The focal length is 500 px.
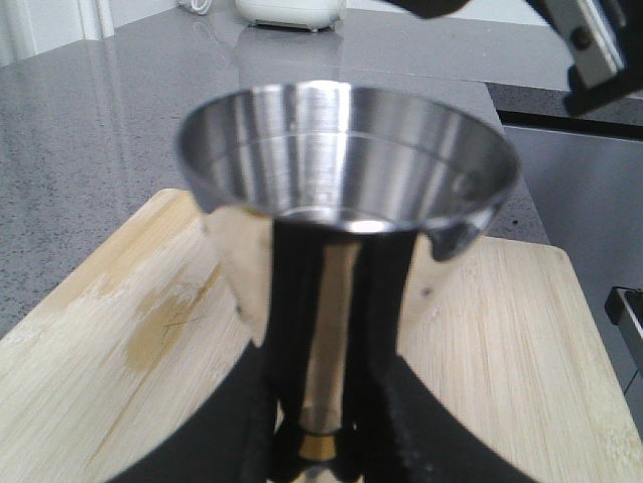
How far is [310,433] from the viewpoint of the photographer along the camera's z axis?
9.1 centimetres

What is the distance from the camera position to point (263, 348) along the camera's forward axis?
0.277ft

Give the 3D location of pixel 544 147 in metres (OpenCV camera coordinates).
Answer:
(0.354, -0.149, 0.788)

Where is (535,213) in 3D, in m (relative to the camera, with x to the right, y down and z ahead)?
(0.174, -0.023, 0.405)

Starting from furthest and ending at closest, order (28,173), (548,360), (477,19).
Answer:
(477,19) > (28,173) > (548,360)

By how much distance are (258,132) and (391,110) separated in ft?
0.107

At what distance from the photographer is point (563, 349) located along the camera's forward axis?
9.82 inches

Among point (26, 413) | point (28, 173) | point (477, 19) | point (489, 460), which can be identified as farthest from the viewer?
point (477, 19)

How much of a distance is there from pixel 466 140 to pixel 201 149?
0.189 ft

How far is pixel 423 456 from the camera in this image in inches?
2.69

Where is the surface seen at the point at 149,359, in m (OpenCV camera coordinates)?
(-0.077, 0.053, 0.226)

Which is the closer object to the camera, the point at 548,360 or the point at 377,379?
the point at 377,379

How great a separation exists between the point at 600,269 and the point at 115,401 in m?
0.884

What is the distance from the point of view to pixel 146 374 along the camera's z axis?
8.61 inches

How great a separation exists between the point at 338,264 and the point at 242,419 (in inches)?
1.16

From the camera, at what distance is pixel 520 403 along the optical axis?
0.220m

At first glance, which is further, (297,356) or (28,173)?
(28,173)

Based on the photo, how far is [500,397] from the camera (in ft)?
0.729

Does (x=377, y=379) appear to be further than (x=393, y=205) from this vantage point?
No

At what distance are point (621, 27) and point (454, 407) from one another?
0.541 ft

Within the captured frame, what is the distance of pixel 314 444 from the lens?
0.088 m

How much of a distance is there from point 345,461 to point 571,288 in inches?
10.15

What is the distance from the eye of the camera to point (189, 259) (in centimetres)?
28.9
